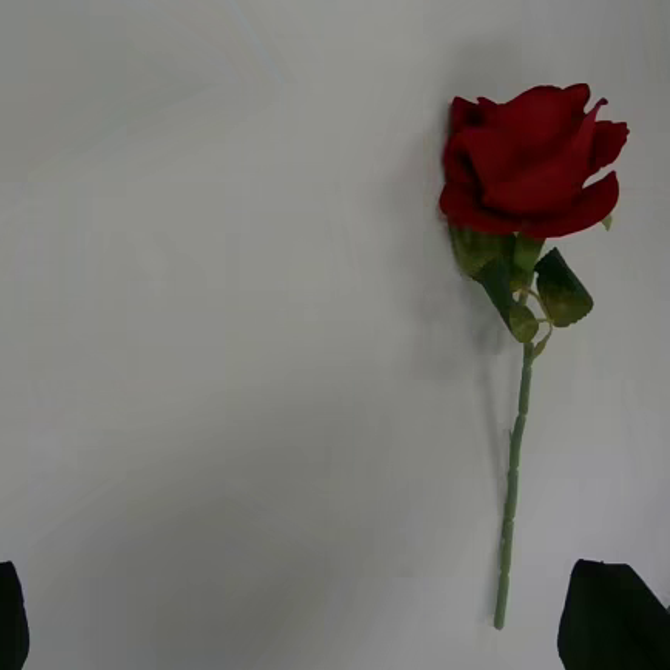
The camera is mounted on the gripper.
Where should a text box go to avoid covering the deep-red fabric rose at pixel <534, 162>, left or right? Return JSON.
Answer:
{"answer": "left"}
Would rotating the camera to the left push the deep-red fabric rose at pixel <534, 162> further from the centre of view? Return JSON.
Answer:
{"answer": "yes"}
